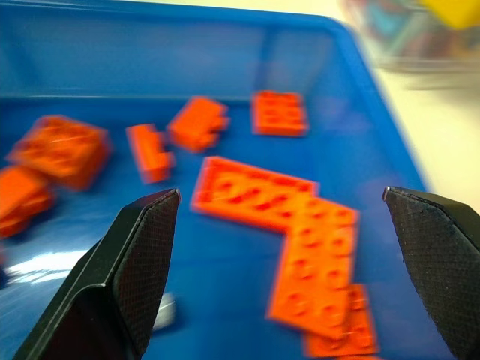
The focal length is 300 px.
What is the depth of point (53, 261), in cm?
14.1
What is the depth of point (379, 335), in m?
0.136
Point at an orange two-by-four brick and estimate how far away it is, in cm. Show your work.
Pixel: (235, 191)
Opposite edges: (247, 223), (261, 169)
Apparent span = sqrt((261 - 247)^2 + (223 - 169)^2) = 56 px
Real span ≈ 3.2 cm
Depth = focal length * real span / apparent span = 300 * 3.2 / 56 = 17.1 cm
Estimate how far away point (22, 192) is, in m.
0.142
